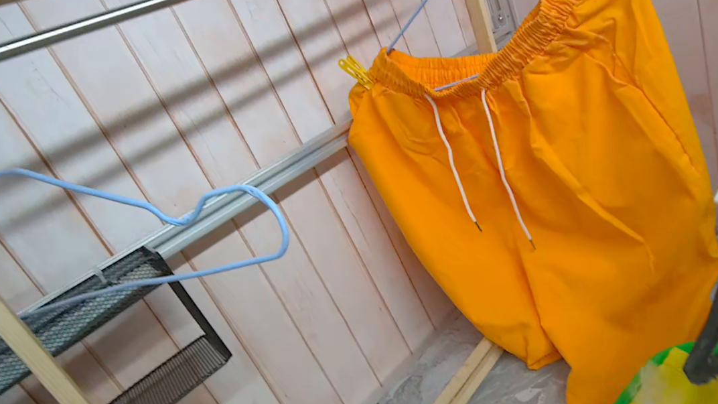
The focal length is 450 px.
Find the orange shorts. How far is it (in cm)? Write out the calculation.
Position in the image: (531, 154)
Edge pixels: (423, 263), (697, 137)
Size in pixels = √((697 − 423)² + (263 − 137)²) = 302 px
True size ≈ 37.2 cm
Depth = focal length × true size / size in pixels = 450 × 37.2 / 302 = 55.4 cm
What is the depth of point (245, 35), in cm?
61.1
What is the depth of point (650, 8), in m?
0.484
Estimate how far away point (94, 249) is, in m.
0.506
